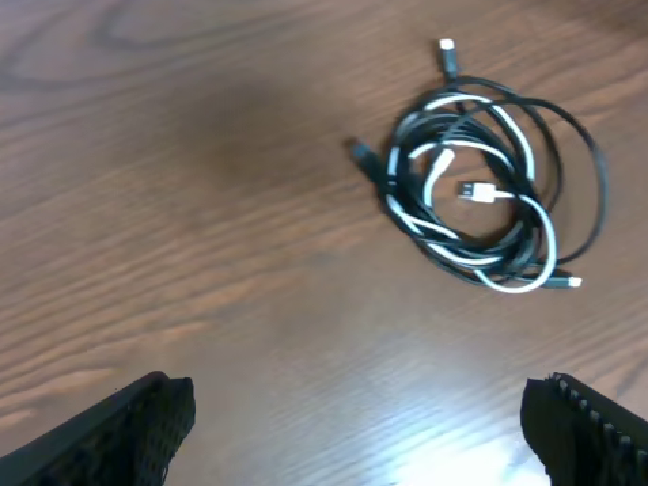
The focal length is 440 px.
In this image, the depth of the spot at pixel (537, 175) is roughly 35 cm.
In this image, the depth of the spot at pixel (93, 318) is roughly 34 cm.
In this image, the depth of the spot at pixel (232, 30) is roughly 37 cm.
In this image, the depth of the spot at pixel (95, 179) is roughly 36 cm.
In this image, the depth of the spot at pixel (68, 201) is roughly 35 cm.
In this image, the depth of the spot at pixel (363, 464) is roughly 32 cm.
